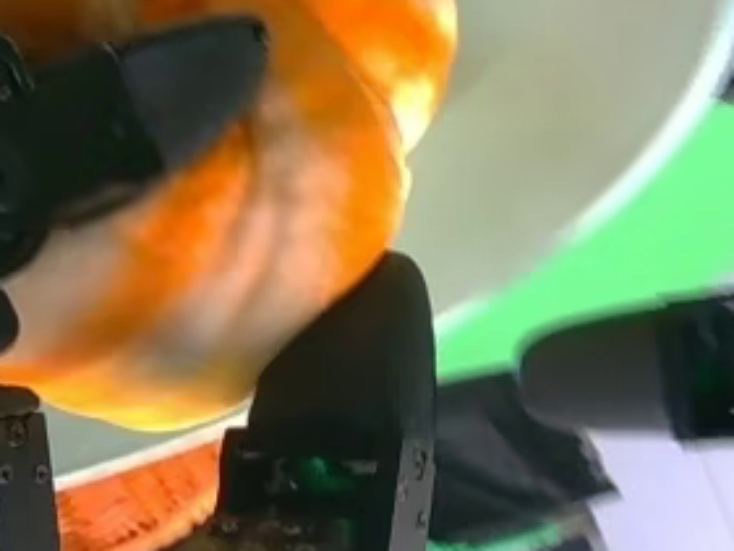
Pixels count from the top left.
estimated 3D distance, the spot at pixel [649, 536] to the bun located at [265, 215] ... 107.0 inches
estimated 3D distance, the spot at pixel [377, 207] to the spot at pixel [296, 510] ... 1.5 inches
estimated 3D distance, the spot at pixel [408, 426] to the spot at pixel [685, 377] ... 3.5 inches
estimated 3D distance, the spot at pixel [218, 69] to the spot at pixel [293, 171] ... 0.7 inches
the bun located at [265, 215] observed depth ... 4.4 inches
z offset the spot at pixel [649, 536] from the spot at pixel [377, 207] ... 99.1 inches
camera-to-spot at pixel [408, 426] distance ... 4.8 inches
